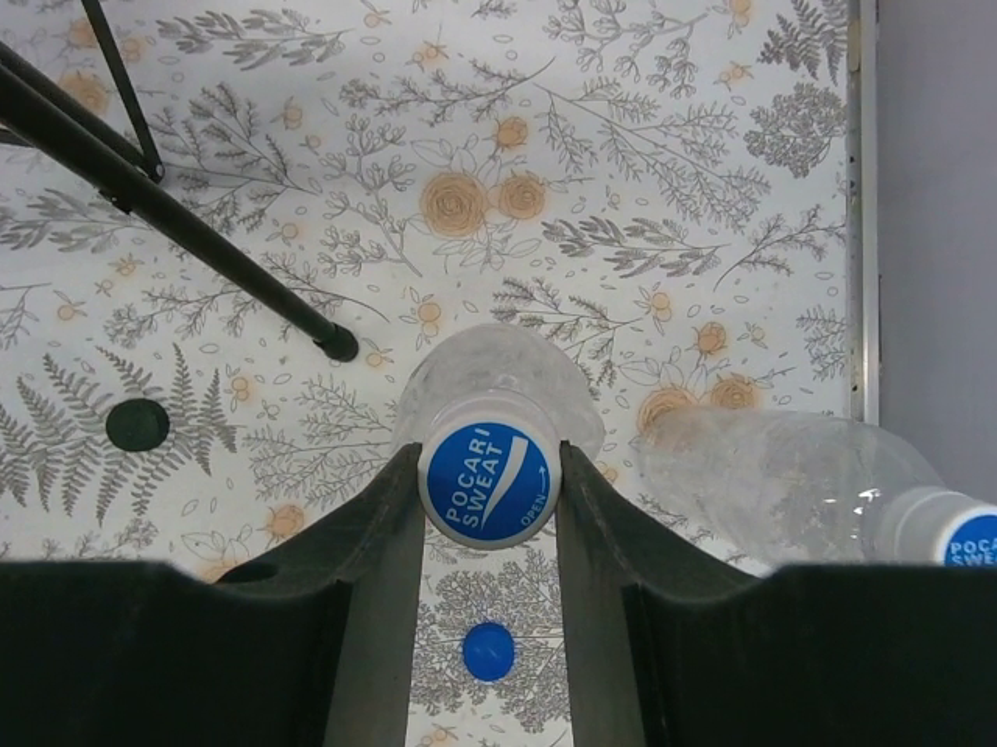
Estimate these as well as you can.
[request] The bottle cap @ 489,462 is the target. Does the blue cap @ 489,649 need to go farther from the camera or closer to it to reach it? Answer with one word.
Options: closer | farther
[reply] closer
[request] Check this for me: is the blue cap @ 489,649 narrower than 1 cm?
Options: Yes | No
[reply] No
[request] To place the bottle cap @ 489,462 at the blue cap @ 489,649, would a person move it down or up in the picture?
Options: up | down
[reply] down
